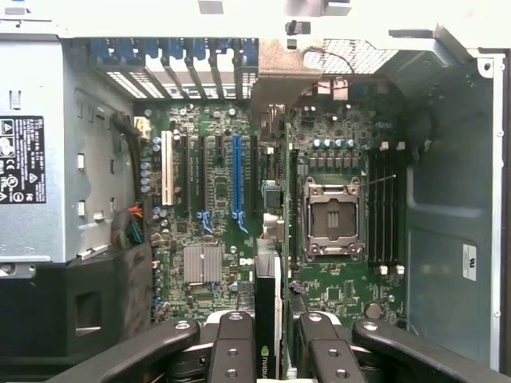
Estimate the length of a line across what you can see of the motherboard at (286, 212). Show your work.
Physical size ~ 30.8 cm
Opposite edges: (148, 218), (403, 207)
Size in the image = sqrt((403 - 148)**2 + (218 - 207)**2) = 255 px
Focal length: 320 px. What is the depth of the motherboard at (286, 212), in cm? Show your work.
Depth = focal length * physical size / size in the image = 320 * 30.8 / 255 = 38.7 cm
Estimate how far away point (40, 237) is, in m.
0.23
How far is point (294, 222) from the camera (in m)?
0.38
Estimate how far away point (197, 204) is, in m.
0.38
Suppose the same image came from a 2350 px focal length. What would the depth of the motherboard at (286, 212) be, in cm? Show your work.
Depth = focal length * physical size / size in the image = 2350 * 30.8 / 255 = 283.8 cm
